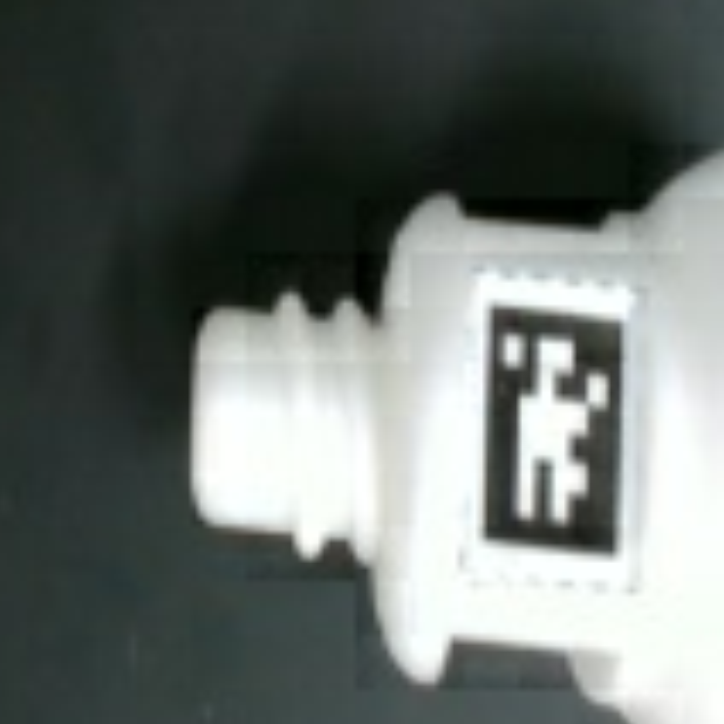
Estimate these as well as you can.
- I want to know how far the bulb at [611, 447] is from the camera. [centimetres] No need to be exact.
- About 17cm
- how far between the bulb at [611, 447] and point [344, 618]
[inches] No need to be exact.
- About 2in
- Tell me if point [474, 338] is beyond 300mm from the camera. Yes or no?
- No
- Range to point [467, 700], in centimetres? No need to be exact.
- About 21cm
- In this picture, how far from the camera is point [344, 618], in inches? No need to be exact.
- About 8in
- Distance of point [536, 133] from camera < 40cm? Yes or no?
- Yes
